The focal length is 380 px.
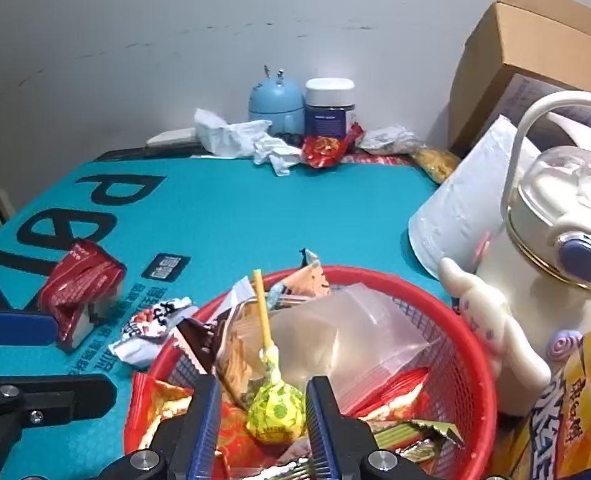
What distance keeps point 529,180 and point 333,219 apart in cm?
23.9

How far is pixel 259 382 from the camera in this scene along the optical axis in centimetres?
16.6

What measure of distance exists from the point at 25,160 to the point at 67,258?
67.8 centimetres

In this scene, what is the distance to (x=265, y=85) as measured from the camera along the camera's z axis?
516mm

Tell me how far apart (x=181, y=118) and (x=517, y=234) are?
0.585 metres

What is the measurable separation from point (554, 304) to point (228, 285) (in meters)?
0.252

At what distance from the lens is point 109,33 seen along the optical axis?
21.65 inches

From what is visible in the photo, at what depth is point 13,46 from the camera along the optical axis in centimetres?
57.6

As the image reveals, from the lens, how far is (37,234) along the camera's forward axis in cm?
42.4

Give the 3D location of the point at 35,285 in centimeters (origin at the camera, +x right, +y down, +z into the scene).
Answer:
(-27.7, 4.2, 34.0)

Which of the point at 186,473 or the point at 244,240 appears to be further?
the point at 244,240

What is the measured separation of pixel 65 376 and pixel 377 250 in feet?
0.919

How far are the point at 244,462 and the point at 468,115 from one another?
0.436m

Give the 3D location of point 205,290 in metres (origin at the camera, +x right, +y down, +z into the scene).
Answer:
(-0.077, 0.043, 0.321)

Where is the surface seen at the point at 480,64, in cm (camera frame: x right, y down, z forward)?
(20.0, -19.3, 34.8)

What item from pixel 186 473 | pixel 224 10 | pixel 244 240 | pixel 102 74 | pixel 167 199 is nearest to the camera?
pixel 186 473

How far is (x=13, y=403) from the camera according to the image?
8.7 cm

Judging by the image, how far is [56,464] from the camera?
0.604 ft

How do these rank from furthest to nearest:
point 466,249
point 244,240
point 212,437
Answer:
point 244,240 > point 466,249 > point 212,437

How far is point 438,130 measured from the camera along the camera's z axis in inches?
21.64

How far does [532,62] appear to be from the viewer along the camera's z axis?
0.932 ft

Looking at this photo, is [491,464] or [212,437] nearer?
[212,437]
